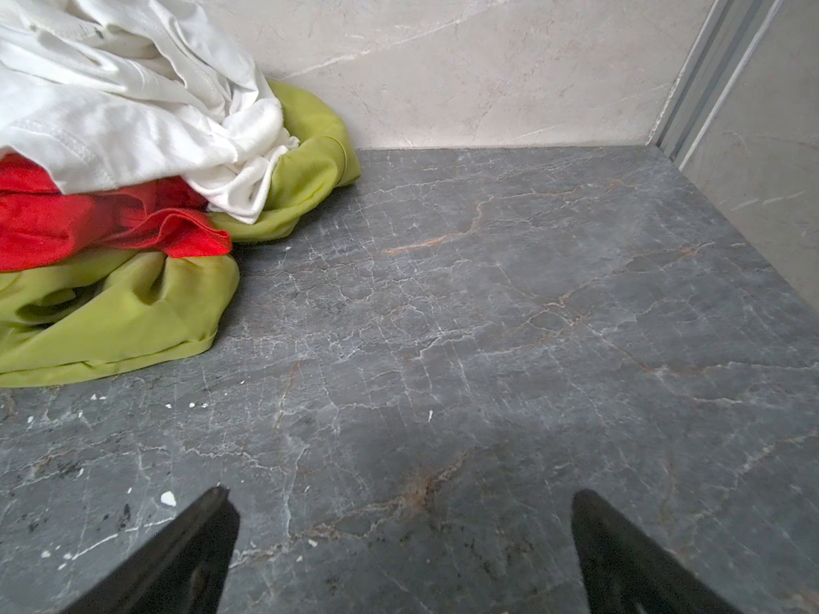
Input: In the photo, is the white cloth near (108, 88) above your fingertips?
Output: yes
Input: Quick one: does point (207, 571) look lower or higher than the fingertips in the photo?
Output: lower
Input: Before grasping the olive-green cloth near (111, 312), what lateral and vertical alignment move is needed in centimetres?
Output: left: 15.5, up: 0.2
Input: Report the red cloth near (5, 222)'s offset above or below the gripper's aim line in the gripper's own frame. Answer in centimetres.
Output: up: 4.7
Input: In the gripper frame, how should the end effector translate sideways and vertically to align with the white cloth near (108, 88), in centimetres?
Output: left: 16.3, up: 10.4
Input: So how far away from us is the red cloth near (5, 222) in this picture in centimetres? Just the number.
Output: 16.7
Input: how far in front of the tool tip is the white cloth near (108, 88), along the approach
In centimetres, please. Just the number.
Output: 16.5
